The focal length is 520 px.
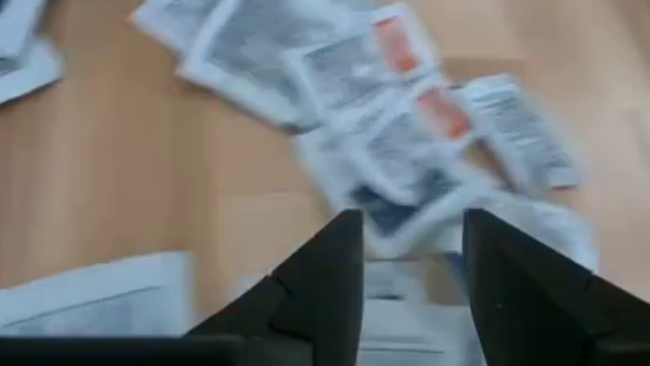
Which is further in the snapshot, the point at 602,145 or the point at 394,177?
the point at 602,145

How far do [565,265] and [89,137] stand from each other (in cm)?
13.7

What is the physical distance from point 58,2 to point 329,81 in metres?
0.09

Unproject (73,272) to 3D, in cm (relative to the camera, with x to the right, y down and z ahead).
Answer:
(-6.4, 2.2, 13.9)

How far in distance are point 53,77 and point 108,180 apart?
3.9 cm

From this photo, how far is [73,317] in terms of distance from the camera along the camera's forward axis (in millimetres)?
135

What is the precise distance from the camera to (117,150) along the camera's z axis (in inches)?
6.26

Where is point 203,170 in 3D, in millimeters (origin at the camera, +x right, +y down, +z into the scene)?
(-37, -4, 162)

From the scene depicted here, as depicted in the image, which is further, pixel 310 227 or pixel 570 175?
pixel 570 175

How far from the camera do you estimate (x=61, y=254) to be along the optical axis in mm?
143

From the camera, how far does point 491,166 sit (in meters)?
0.18

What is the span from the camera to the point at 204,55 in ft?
0.57

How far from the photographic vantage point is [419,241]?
0.16 metres

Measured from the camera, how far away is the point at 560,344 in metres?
0.06

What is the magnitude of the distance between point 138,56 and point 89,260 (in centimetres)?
6.9

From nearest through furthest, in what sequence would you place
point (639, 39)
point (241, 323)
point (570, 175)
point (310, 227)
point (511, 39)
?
point (241, 323), point (310, 227), point (570, 175), point (511, 39), point (639, 39)

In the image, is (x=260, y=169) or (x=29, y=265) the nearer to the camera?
(x=29, y=265)

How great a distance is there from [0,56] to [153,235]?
70 mm

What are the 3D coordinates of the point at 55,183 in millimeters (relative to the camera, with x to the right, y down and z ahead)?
(-75, 0, 151)

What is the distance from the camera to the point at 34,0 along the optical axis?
6.62 inches

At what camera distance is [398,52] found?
0.20 m

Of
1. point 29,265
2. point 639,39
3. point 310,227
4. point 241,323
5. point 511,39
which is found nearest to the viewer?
point 241,323

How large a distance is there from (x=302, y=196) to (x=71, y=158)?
68mm
